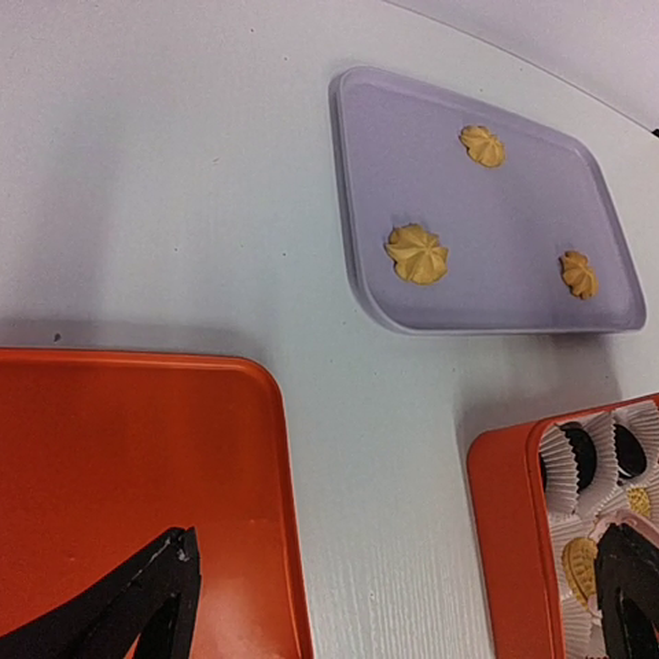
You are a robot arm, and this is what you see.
Q1. Would the lilac tray at (x=504, y=220) survive a crop that discards the right half of the image?
A. no
B. yes
A1. A.

Q2. If you cut the photo in half but wanted to keep the lid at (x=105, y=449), which half would you throw away, left or right?
A. left
B. right
A2. B.

Q3. With the camera's leftward direction counted as positive, is the sideways correction the gripper needs to line up with the lid positive or negative?
A. negative
B. positive
A3. B.

